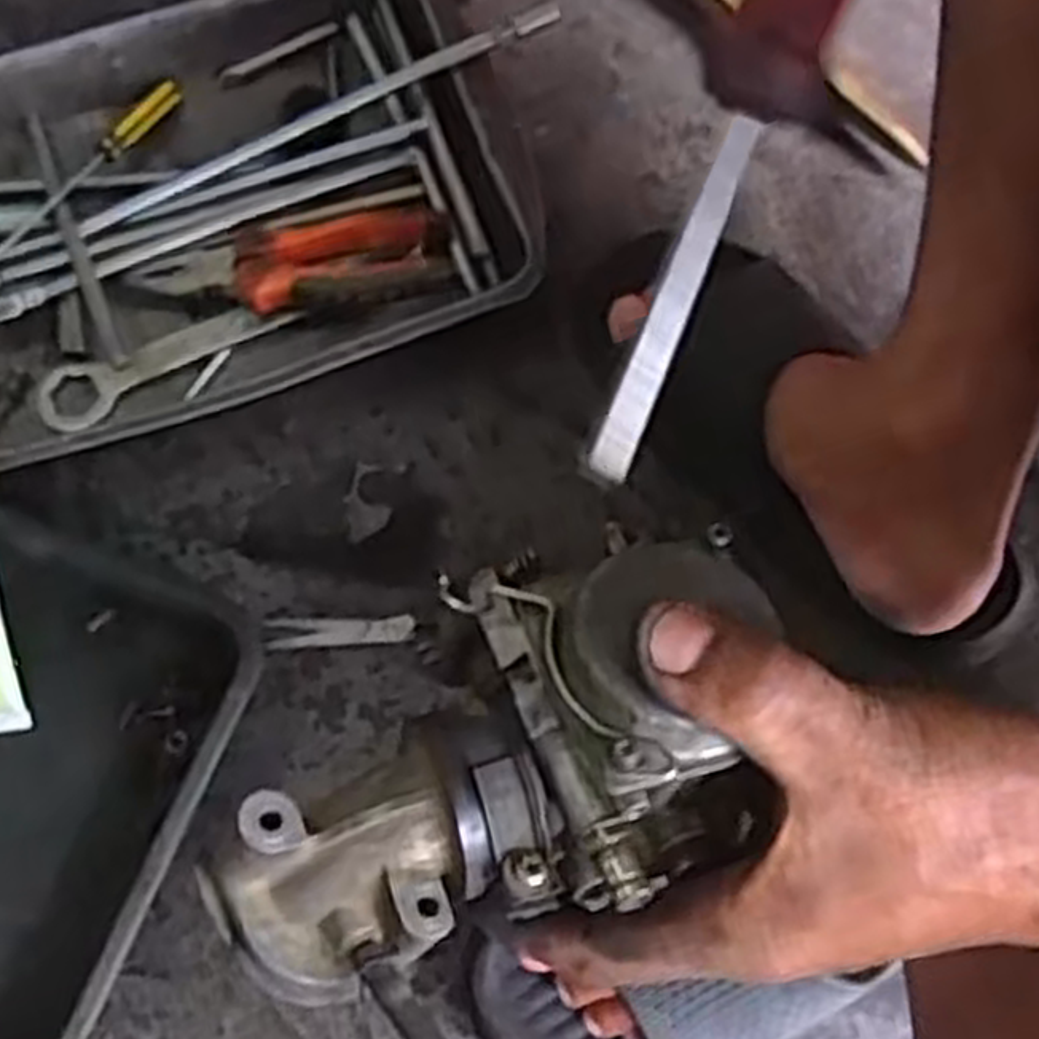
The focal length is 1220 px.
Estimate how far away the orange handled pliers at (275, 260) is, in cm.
65.0
